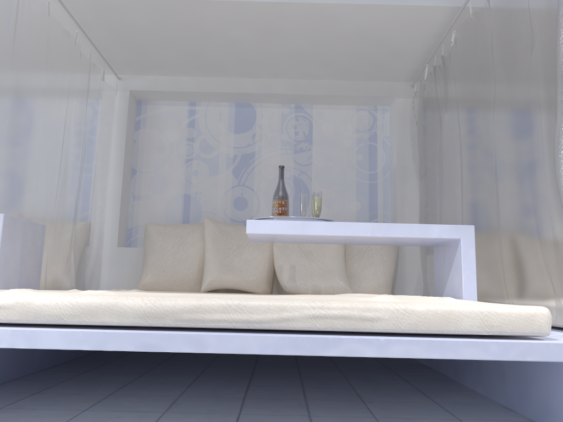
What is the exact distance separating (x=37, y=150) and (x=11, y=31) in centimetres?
57

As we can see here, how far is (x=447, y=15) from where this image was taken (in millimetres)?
2784

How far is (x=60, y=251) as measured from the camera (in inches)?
109

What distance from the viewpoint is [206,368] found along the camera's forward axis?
2.62 m

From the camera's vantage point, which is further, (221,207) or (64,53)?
(221,207)

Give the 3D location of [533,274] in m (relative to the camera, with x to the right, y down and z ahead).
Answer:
(0.97, 0.24, 1.88)

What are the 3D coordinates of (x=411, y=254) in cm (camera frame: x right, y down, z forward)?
(93, 31, 347)

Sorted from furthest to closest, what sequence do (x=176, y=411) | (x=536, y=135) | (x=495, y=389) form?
1. (x=495, y=389)
2. (x=536, y=135)
3. (x=176, y=411)

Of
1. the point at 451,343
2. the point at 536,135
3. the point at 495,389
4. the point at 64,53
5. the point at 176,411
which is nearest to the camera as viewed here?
the point at 451,343

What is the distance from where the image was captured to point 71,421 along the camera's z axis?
156 cm

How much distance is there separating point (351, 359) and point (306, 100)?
6.37 feet

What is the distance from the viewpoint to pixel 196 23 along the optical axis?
294 centimetres

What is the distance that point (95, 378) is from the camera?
228cm

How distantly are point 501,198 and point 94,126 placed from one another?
2.48m

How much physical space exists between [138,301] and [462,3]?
7.76ft

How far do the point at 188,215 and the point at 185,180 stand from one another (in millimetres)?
272

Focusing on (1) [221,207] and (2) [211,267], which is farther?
(1) [221,207]

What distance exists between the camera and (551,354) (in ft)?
4.63

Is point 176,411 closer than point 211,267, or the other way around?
point 176,411

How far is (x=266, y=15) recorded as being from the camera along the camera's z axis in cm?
283

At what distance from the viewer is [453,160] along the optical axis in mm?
2797

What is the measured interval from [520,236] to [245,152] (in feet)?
7.50

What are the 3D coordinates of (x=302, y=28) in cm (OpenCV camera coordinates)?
(13, -111, 296)
